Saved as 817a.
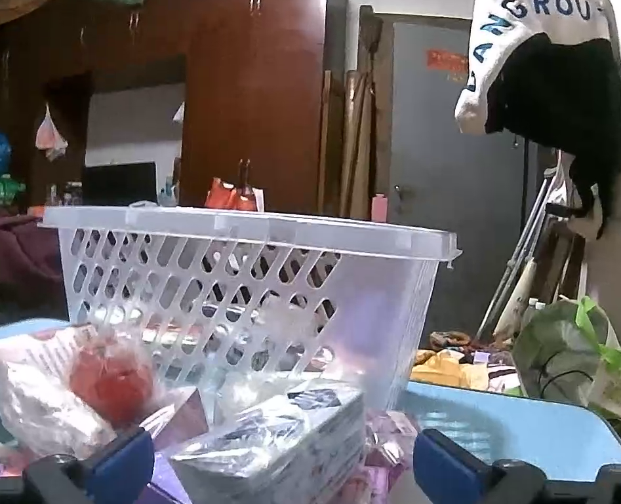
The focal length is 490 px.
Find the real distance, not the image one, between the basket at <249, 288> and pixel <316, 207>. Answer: Estimated: 2.25 meters.
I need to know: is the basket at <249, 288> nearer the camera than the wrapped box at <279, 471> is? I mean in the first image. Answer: no
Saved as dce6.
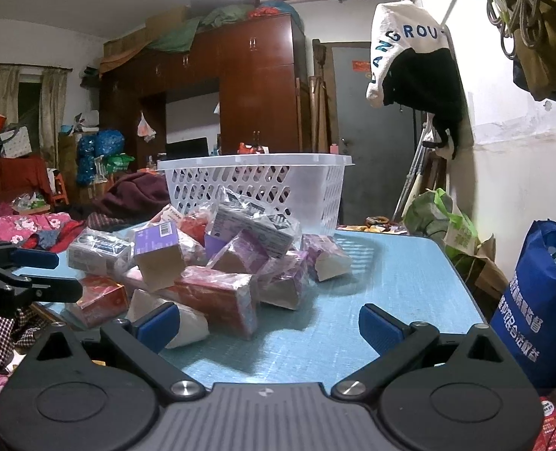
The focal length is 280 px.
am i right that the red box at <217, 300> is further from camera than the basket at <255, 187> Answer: no
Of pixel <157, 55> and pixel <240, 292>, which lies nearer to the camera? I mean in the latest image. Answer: The closer one is pixel <240, 292>.
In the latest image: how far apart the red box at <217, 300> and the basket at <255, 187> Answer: The distance is about 0.20 meters.
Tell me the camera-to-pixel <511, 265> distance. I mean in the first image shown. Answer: I'd estimate 1.86 meters.
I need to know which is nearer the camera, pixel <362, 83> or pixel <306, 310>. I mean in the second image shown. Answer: It's pixel <306, 310>.
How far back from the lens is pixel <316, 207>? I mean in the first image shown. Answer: It's 2.50 meters away.
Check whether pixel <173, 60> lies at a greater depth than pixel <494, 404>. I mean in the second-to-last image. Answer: yes
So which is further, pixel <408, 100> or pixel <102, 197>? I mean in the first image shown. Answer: I'd go with pixel <102, 197>.
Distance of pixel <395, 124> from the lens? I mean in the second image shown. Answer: I'd say 2.48 meters.
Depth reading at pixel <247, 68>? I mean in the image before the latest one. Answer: About 2.53 meters.
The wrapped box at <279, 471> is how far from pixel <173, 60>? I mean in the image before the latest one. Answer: Best guess: 2.95 meters.
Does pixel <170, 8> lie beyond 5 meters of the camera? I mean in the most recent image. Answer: no
